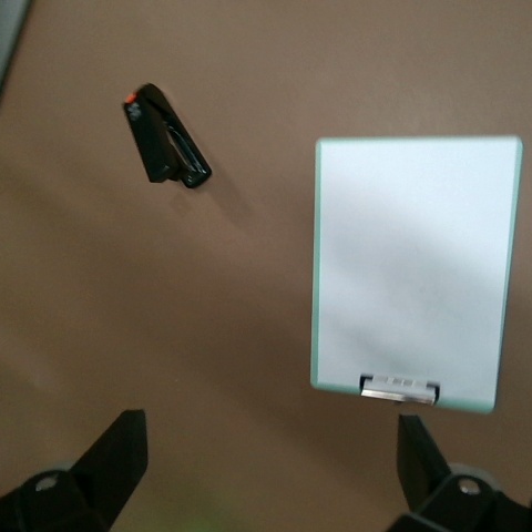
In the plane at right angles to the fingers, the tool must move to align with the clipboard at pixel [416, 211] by 14.0 centimeters to the right and 8.6 centimeters up.
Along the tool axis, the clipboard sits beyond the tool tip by 33.2 centimeters.
